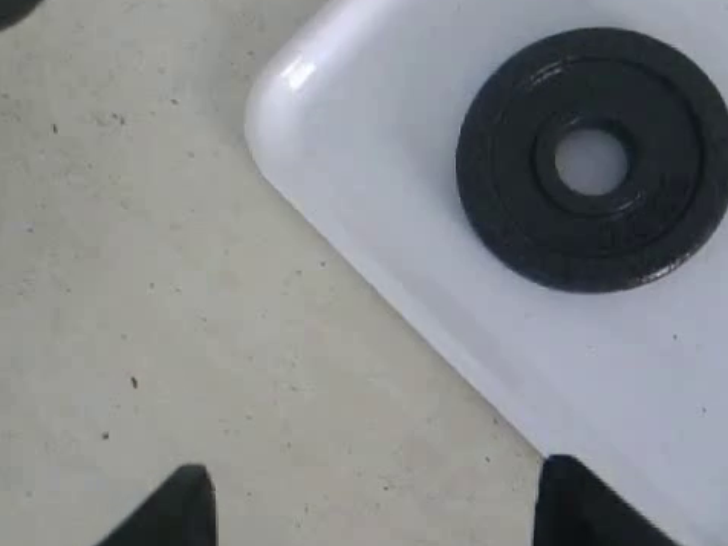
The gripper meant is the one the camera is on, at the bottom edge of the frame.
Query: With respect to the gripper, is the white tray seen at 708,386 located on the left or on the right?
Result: right
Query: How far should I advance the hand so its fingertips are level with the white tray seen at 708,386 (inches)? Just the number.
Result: 5.2
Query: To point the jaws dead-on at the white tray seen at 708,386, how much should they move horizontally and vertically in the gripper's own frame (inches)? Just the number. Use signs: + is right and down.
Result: (4.5, 1.6)
